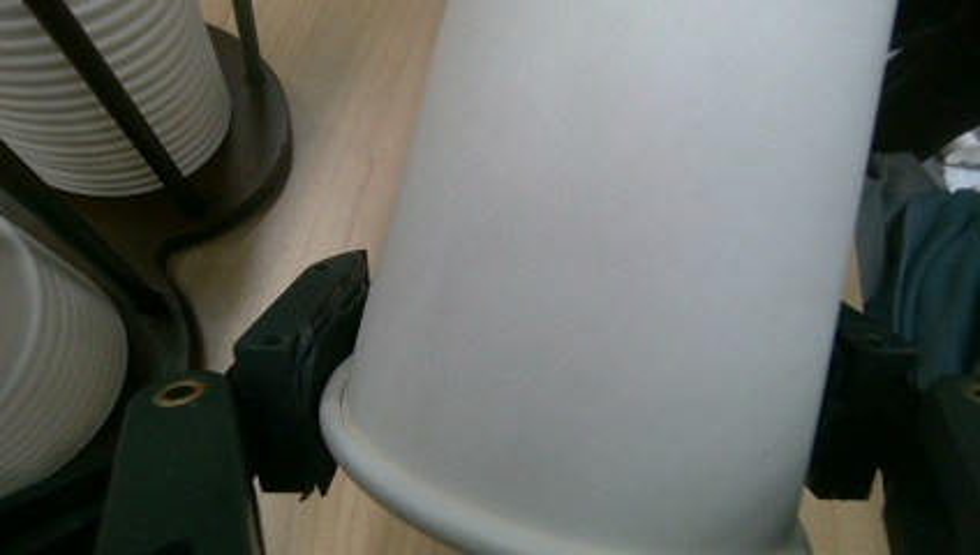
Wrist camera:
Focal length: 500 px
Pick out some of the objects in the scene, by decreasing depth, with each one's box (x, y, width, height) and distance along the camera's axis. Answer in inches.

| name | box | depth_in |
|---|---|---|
| teal cloth | [864, 190, 116, 198] | 9.5 |
| black metal cup holder | [0, 0, 291, 553] | 6.8 |
| white ribbed cup | [0, 0, 231, 197] | 5.8 |
| white ribbed cup | [0, 220, 127, 277] | 4.9 |
| white ribbed cup | [321, 0, 571, 555] | 2.0 |

